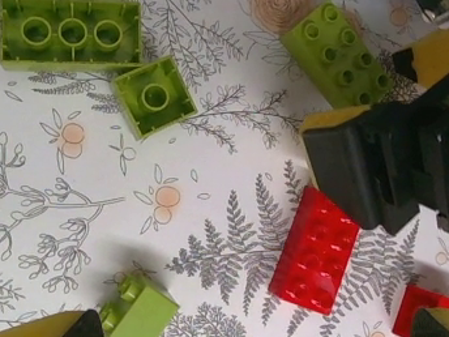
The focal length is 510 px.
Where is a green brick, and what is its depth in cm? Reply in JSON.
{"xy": [325, 45], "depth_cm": 28.8}
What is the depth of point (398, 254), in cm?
31.5
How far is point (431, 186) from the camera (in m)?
0.21
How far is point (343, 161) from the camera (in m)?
0.23
